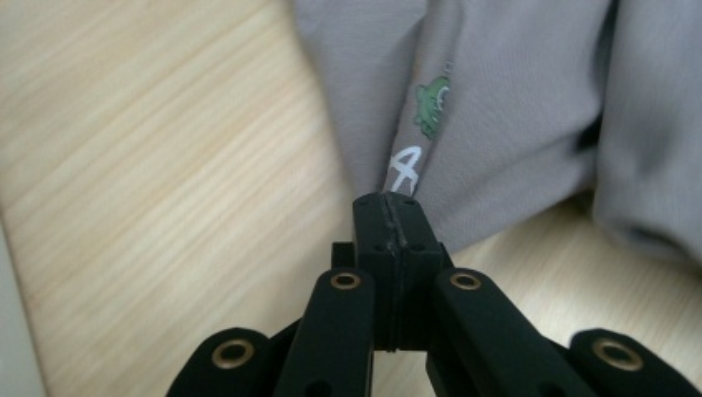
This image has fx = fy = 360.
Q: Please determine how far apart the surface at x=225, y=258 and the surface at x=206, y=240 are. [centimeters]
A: 1.2 cm
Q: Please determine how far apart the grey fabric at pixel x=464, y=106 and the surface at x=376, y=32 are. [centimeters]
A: 7.3 cm
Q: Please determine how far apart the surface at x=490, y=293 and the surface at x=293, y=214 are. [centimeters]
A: 8.9 cm
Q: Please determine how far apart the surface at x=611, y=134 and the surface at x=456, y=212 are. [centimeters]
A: 5.4 cm
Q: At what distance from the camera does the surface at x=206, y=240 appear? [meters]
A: 0.140 m
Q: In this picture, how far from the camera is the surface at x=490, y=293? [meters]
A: 0.068 m
